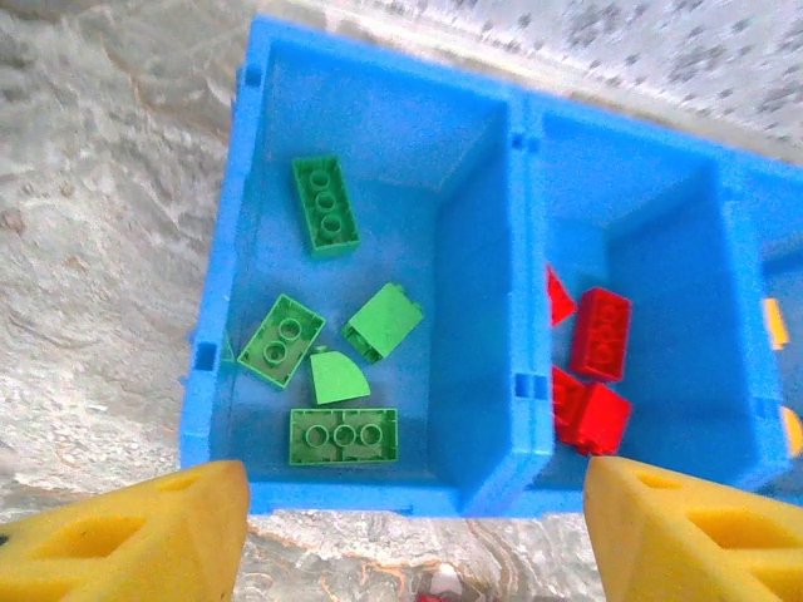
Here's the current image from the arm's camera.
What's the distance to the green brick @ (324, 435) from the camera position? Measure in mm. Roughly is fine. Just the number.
290

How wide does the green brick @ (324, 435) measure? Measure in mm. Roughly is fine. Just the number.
31

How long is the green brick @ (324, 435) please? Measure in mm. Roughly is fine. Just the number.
63

